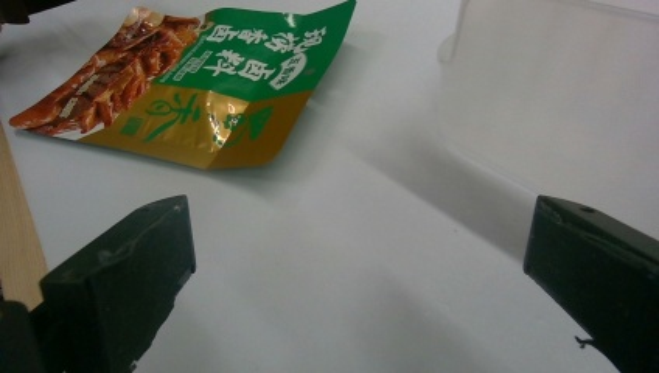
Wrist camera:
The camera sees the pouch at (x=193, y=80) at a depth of 24 centimeters.
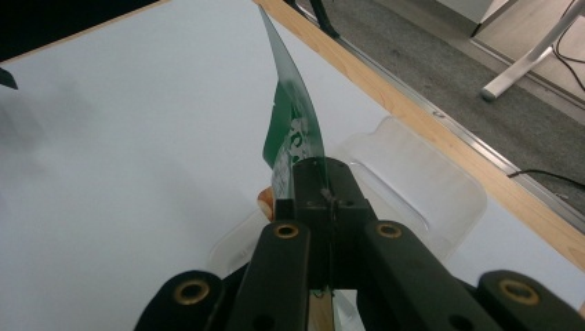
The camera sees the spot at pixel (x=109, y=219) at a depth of 34 centimeters.
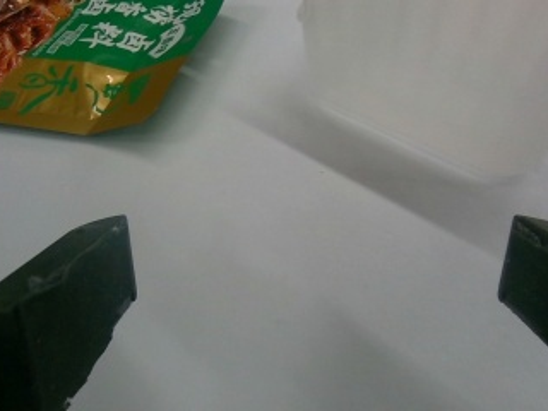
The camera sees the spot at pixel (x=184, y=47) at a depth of 23 centimeters.
